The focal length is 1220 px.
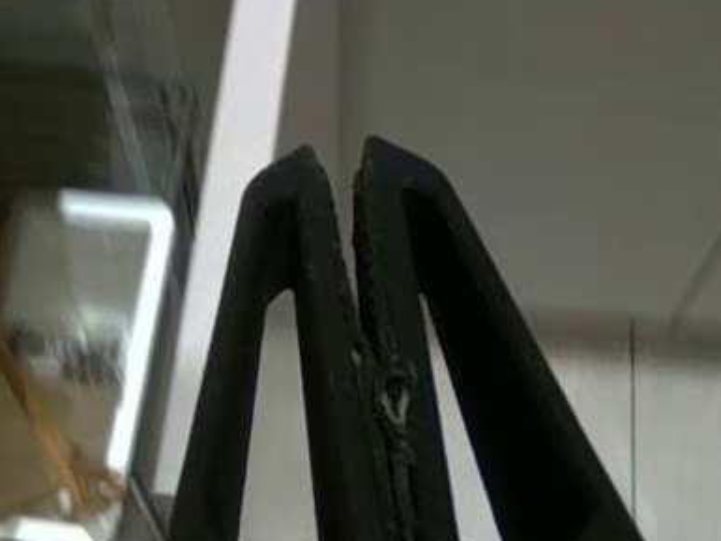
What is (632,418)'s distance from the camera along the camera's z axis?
1.13 m

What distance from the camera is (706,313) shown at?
1.02 m

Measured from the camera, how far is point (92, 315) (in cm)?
55.9

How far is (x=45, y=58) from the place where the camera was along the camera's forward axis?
2.060 feet

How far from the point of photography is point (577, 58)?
2.403 feet

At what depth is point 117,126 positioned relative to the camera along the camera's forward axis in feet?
2.21

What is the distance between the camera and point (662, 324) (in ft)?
3.42

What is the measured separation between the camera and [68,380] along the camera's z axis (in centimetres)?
55.2
